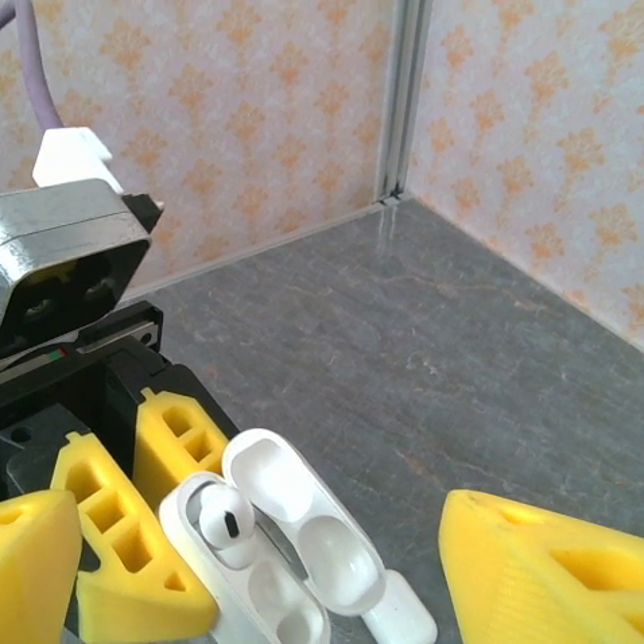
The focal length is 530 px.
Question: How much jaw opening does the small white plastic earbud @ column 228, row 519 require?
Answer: I'd put it at 15 mm.

